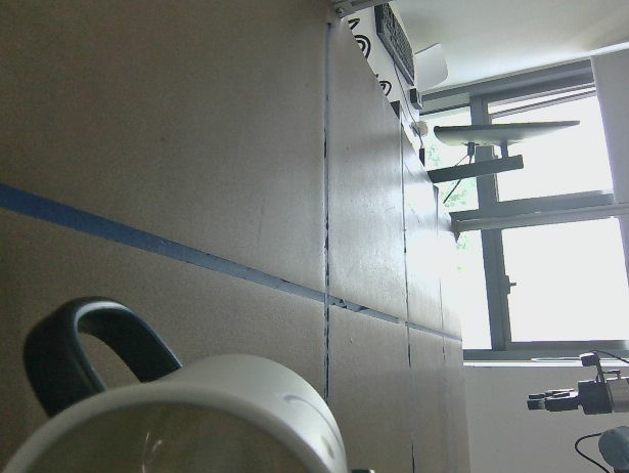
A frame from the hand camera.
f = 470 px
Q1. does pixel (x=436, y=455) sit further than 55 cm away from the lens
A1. yes

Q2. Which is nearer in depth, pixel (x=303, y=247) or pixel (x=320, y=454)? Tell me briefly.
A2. The closer one is pixel (x=320, y=454).

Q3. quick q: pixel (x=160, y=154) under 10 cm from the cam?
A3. no

